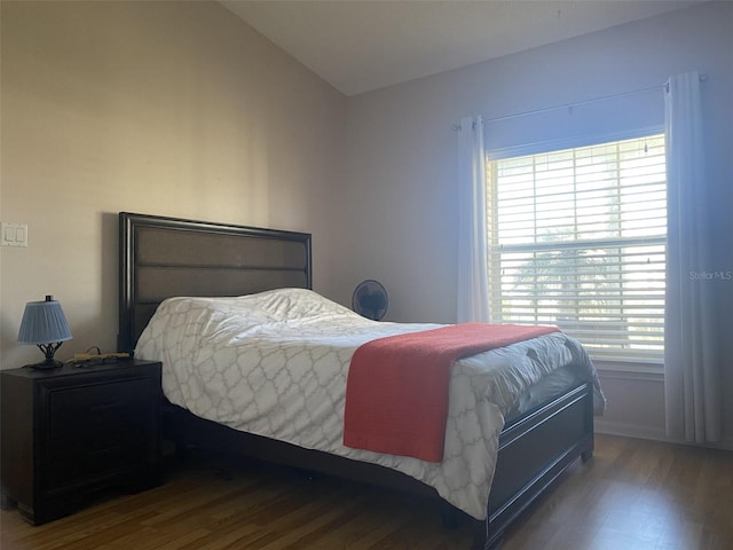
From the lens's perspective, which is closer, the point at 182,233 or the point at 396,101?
the point at 182,233

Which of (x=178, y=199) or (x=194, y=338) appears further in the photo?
(x=178, y=199)

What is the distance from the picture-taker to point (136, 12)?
317 cm

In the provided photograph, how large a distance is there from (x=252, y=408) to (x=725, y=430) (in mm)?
2842

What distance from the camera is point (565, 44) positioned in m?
3.91

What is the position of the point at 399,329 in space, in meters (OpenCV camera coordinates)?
(0.19, 0.32, 3.19)

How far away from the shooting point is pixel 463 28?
3785 mm

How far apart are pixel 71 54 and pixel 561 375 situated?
3030mm

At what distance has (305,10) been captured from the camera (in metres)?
3.69

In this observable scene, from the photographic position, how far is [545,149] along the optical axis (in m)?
3.98

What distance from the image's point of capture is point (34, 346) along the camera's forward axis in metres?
2.67

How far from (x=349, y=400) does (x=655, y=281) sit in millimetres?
2457

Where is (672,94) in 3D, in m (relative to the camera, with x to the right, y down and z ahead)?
(1.92, -1.13, 3.41)

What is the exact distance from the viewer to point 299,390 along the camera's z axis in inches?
92.0

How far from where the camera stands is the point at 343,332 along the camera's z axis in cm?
297

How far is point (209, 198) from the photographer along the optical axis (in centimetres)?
359

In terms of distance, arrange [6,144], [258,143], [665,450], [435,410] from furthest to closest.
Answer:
[258,143], [665,450], [6,144], [435,410]

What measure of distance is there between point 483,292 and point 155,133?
2.49 meters

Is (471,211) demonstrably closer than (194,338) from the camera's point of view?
No

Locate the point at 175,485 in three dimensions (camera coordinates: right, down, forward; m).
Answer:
(-0.95, 1.05, 2.73)

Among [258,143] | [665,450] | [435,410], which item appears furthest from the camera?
[258,143]

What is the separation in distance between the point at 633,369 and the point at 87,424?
324 centimetres

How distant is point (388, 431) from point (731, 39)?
322 cm
